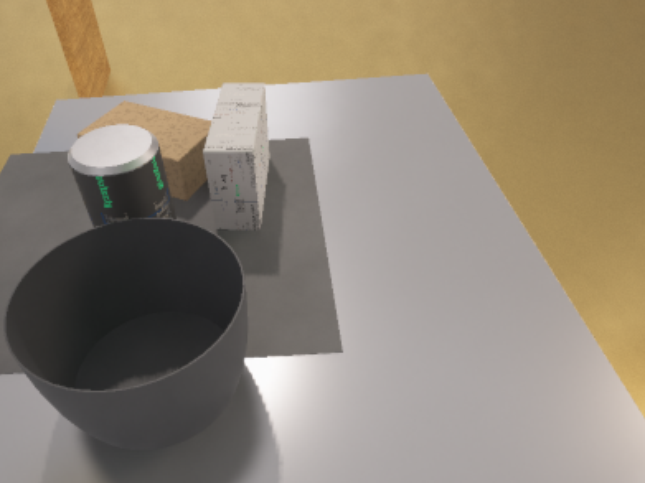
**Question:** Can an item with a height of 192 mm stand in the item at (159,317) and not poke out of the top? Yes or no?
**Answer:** no

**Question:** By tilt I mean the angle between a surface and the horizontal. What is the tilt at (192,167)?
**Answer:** about 90 degrees

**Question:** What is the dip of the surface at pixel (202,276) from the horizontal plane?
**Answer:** about 83 degrees

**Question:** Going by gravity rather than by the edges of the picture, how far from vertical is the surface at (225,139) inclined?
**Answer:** about 90 degrees

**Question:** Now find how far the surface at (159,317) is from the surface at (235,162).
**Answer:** about 146 mm

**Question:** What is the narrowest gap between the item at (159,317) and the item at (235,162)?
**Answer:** about 95 mm

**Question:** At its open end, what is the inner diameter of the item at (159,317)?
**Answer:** about 143 mm

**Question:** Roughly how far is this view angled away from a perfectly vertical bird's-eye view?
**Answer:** about 49 degrees

